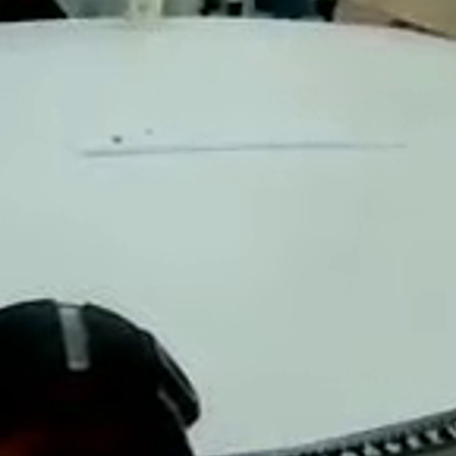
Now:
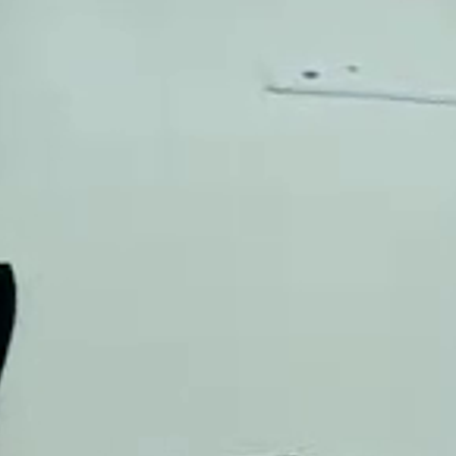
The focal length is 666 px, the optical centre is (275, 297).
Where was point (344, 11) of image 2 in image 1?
[158, 82]
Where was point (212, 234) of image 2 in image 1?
[50, 258]
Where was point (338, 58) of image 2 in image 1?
[159, 121]
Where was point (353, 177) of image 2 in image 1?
[154, 211]
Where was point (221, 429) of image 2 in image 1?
hidden
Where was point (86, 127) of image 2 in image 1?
out of view
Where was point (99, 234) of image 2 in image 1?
out of view
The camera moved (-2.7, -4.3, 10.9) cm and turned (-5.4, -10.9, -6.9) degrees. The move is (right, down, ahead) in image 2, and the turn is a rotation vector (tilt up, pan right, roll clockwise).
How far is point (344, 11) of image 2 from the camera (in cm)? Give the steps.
Match in image 1: (158, 82)
Lens distortion: too large to triangulate
Depth ~ 57.4 cm
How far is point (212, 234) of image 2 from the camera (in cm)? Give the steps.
Match in image 1: (50, 258)
Lens distortion: too large to triangulate
Depth ~ 27.9 cm
